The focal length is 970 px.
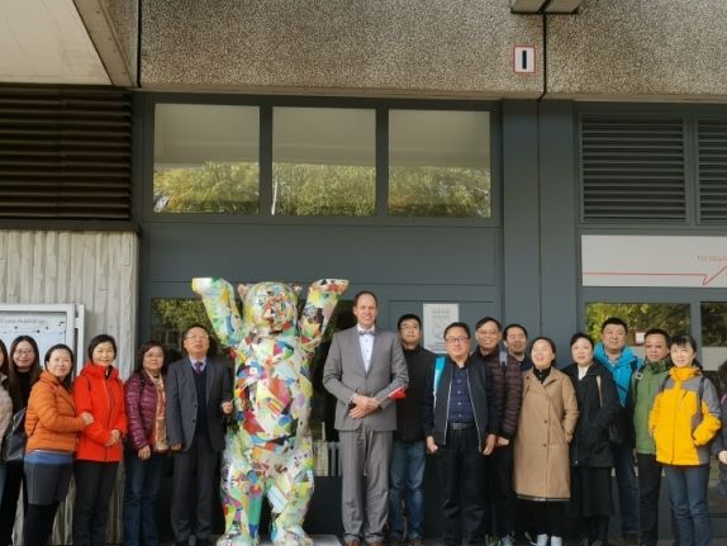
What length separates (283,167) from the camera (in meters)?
8.61

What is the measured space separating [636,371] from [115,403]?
164 inches

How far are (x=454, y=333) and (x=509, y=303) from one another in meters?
1.35

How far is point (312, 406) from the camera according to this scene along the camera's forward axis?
818cm

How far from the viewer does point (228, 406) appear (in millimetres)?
7259

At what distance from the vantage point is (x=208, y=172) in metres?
8.51

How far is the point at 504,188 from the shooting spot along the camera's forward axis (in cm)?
874

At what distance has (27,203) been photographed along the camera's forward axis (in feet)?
26.3

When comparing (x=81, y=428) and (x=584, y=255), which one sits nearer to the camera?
(x=81, y=428)

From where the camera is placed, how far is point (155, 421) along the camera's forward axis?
724cm

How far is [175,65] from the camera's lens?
27.1 feet

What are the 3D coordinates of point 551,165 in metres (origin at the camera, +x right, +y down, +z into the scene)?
(1.69, -0.97, 8.79)

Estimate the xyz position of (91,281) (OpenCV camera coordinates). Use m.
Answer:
(-2.26, 0.07, 7.95)

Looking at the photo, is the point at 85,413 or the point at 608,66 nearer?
the point at 85,413

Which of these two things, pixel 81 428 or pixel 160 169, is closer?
pixel 81 428

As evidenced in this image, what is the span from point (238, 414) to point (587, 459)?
272 cm

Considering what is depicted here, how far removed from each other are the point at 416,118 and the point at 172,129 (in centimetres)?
219

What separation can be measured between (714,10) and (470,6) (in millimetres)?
2256

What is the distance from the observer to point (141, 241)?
27.2 feet

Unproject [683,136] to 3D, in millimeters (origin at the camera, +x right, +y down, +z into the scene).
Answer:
(2949, -1261, 9068)

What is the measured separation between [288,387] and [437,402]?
1151mm
